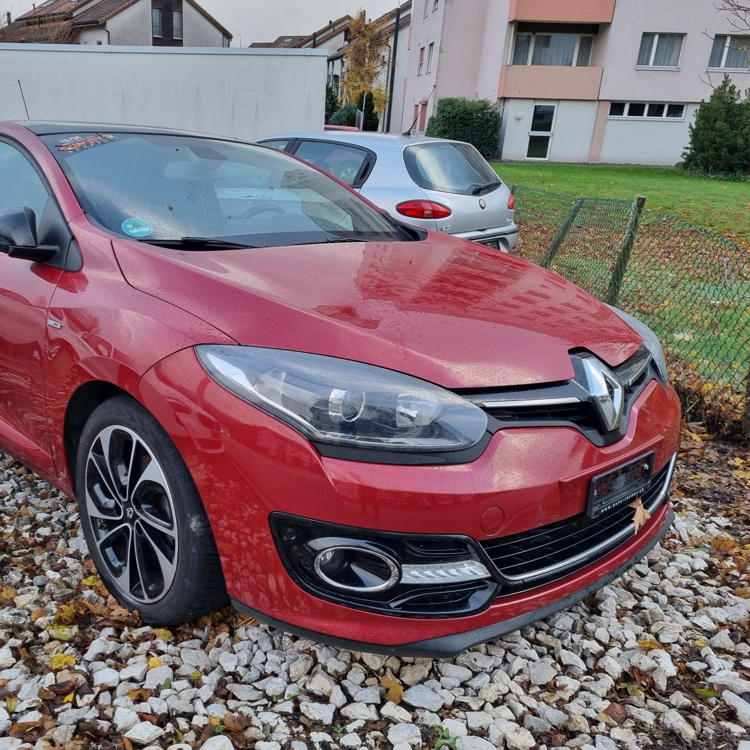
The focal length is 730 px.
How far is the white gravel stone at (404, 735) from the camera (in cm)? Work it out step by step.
Opposite edges: (387, 735), (421, 735)
Actual size ≈ 9.9 cm
Size in the image = 421 − 387 = 34 px
Depth = focal length × actual size ÷ size in the image = 730 × 9.9 ÷ 34 = 212.6 cm
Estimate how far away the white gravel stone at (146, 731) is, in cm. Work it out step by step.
Opposite edges: (124, 736), (163, 730)
Actual size ≈ 11.5 cm
Size in the image = √((163 − 124)² + (736 − 730)²) = 39 px
Depth = focal length × actual size ÷ size in the image = 730 × 11.5 ÷ 39 = 215.3 cm
